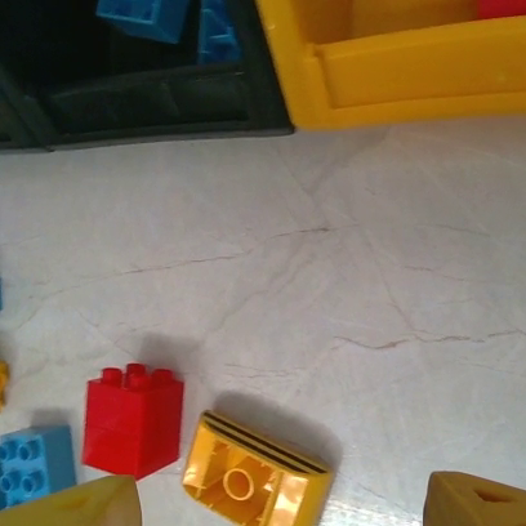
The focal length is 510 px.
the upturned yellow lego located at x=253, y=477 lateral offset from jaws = 1 centimeter left.
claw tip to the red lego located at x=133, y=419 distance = 14 centimeters.
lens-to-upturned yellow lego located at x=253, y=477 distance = 20 centimeters.
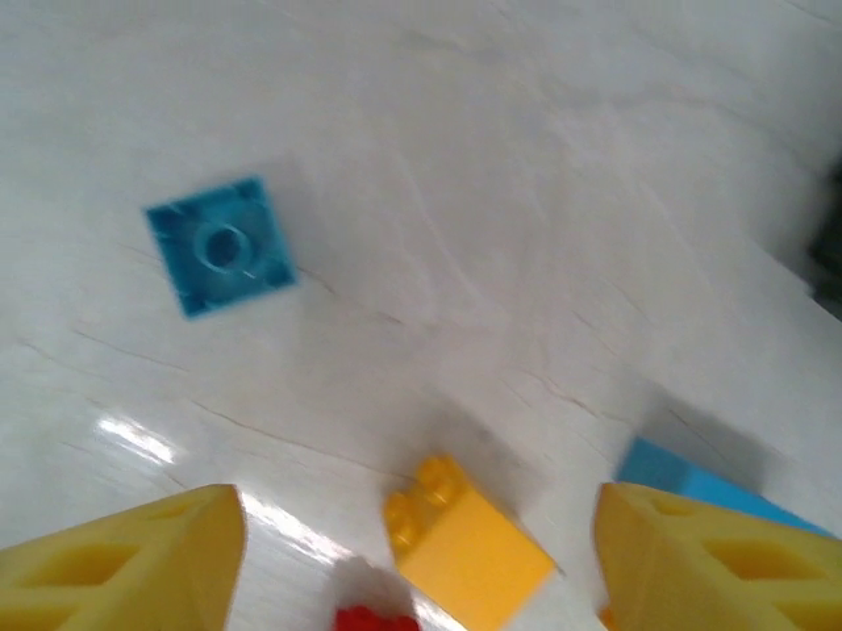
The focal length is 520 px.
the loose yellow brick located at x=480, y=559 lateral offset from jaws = 2 centimeters right.
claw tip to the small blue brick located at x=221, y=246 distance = 9 centimeters.
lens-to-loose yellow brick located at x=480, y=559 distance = 15 centimeters.
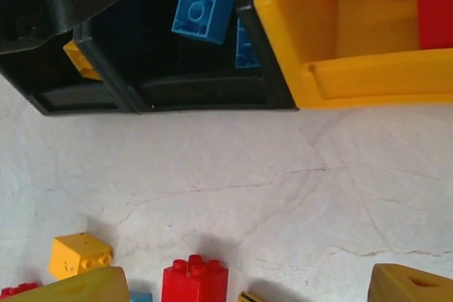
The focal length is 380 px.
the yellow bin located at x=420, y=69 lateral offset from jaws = 7 centimeters right.
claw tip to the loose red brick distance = 16 centimeters.
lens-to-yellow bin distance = 16 centimeters.
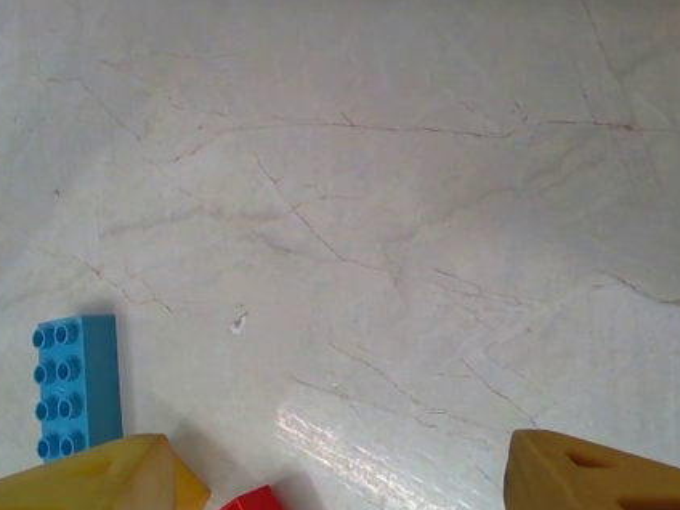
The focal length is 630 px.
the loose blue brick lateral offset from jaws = 11 centimeters left.
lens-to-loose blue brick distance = 27 centimeters.
